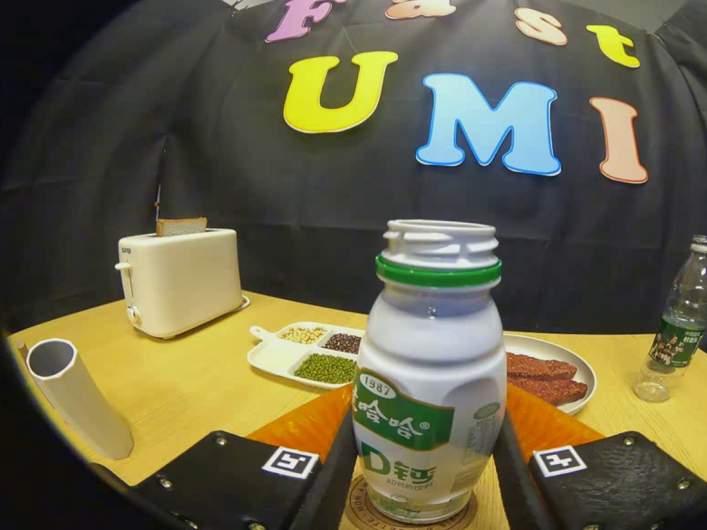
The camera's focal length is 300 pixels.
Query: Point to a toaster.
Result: (x=179, y=280)
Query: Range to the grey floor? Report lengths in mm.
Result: I can't spot any grey floor.
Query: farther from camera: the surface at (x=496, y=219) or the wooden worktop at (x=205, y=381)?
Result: the surface at (x=496, y=219)
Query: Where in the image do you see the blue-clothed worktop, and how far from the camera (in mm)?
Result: I can't find the blue-clothed worktop in this picture.
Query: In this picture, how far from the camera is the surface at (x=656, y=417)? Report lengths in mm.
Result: 137 millimetres
